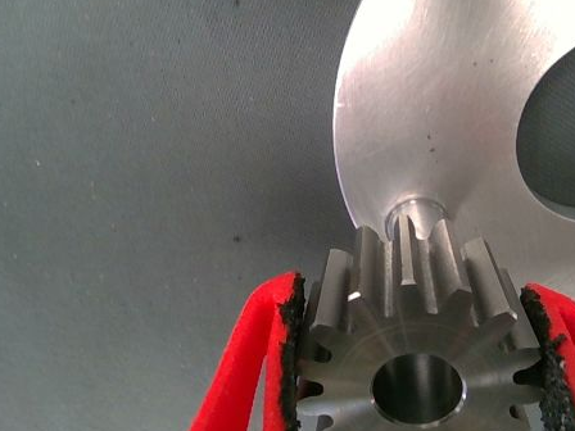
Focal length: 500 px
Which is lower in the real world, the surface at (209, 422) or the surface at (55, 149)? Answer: the surface at (55, 149)
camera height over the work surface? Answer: 11.3 centimetres
